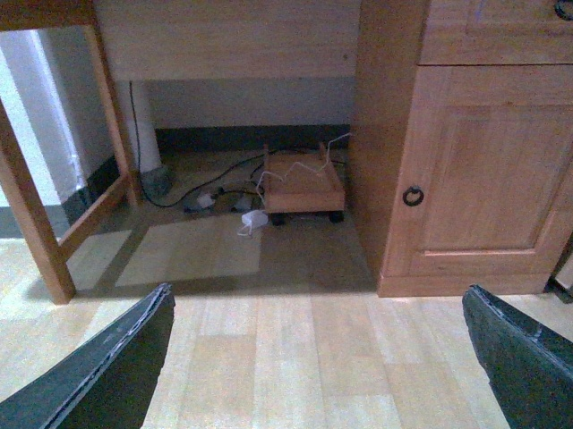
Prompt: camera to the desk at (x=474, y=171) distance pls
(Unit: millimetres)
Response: 735 millimetres

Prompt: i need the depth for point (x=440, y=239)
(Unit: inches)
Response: 32.2 inches

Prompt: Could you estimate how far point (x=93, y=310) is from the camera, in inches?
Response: 33.3 inches

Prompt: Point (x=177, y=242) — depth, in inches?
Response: 42.9 inches

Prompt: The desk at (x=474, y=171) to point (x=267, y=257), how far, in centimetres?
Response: 56.9 centimetres

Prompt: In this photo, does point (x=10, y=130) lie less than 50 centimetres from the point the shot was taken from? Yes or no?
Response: no

